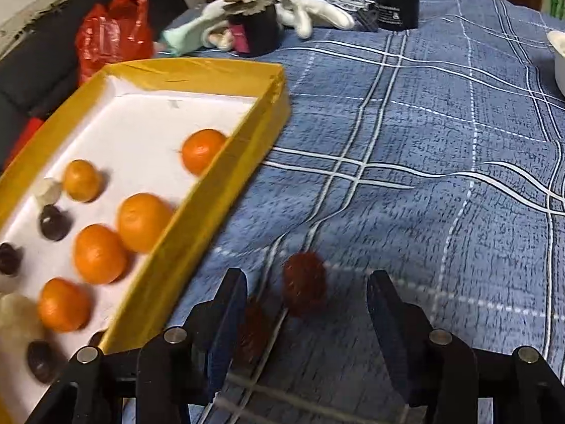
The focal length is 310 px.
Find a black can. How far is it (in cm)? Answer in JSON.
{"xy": [395, 10], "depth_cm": 30.9}
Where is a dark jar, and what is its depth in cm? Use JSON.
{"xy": [257, 30], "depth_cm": 29.8}
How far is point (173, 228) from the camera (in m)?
0.138
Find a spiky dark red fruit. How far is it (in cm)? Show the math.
Location: (305, 284)
Endpoints: (282, 283), (327, 283)
Apparent span = 327 − 282 = 45 px
Real span ≈ 2.1 cm
Distance from the camera = focal length × real span ÷ apparent span = 310 × 2.1 ÷ 45 = 14.5 cm
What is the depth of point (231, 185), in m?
0.178
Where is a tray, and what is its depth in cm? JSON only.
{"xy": [189, 231], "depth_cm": 15.0}
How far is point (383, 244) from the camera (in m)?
0.152
